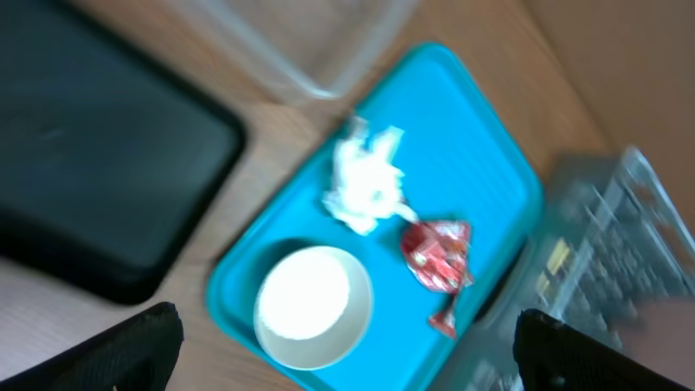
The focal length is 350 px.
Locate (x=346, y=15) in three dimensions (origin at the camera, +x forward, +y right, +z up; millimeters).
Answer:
(392, -3, 202)

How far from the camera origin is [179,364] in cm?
33.2

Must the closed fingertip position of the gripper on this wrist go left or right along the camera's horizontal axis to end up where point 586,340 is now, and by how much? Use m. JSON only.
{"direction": "right", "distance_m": 0.050}

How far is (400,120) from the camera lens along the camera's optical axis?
0.43m

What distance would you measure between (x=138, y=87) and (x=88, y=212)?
0.12 m

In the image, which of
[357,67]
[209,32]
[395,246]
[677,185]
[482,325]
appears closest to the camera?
[357,67]

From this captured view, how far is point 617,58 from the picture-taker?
0.50 metres

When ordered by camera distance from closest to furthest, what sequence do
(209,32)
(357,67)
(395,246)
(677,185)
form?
(357,67) < (209,32) < (395,246) < (677,185)

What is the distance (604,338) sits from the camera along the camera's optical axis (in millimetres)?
605

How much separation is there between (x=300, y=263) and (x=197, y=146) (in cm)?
15.4

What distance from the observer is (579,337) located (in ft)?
0.24

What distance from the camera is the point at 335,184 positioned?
1.216ft

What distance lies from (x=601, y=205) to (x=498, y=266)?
15.4 centimetres

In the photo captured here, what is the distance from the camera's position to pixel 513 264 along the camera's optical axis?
0.50m

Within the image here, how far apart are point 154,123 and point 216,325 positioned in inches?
7.86

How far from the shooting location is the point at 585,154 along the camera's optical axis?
20.87 inches

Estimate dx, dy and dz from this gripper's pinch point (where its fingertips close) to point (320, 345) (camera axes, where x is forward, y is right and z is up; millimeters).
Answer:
(277, -29, -124)

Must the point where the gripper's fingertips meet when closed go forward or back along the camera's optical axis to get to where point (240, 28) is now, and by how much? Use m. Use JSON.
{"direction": "forward", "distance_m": 0.156}

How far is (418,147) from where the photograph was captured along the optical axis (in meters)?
0.44

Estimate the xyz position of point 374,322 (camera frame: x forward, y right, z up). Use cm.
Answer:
(42.1, 3.0, -15.0)

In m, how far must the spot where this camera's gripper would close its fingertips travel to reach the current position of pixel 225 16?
0.24

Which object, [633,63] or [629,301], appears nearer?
[633,63]

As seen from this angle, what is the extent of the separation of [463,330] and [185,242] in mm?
366

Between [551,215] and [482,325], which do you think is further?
[551,215]

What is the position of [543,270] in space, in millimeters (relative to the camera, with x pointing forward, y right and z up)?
(462, 256, -98)

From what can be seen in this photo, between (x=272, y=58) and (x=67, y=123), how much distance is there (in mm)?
180

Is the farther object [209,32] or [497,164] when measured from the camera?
[497,164]
